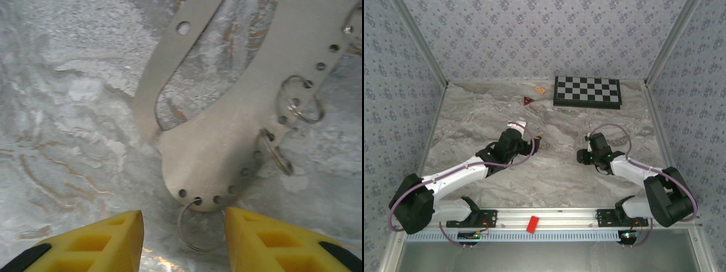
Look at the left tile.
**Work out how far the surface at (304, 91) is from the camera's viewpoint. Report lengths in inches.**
4.1in.

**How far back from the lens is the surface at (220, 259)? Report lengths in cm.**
10.5cm.

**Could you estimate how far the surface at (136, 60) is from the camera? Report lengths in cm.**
12.8cm.

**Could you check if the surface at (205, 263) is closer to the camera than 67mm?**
No.

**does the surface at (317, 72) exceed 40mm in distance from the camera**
Yes.

